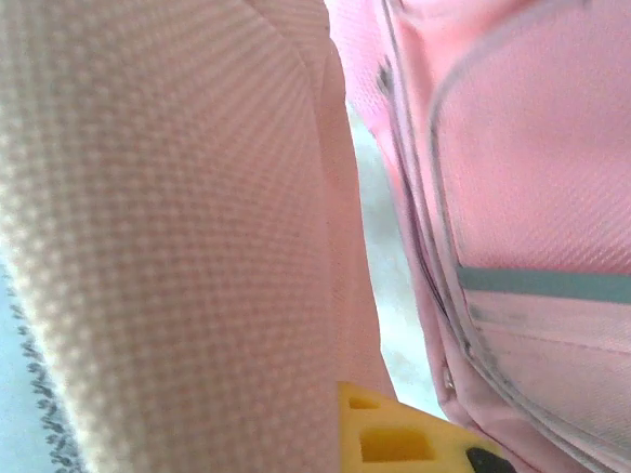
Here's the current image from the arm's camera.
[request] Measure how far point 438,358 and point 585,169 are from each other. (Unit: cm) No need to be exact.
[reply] 12 cm.
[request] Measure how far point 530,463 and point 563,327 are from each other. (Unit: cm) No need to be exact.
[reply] 7 cm.
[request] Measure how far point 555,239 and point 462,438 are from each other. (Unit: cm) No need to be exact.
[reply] 10 cm.
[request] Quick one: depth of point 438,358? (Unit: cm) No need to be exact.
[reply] 22 cm.
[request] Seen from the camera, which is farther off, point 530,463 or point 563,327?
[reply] Point 530,463.
